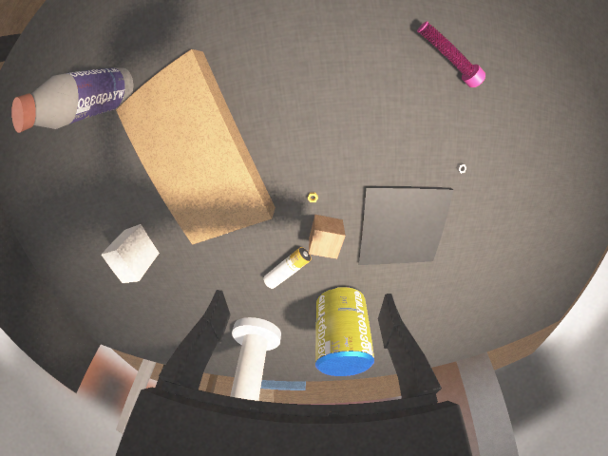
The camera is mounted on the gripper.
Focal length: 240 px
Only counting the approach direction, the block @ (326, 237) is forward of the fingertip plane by 10.3 centimetres.
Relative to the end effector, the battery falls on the left.
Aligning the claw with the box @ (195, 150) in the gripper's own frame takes 10.9 centimetres to the left and 8.4 centimetres up.
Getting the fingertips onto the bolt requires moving 13.3 centimetres to the right, 18.5 centimetres up and 10.4 centimetres forward.
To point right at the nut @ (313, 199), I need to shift 0.4 centimetres to the right and 2.0 centimetres up.
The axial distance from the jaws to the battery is 12.0 centimetres.
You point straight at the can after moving 4.5 centimetres to the right and 11.7 centimetres down.
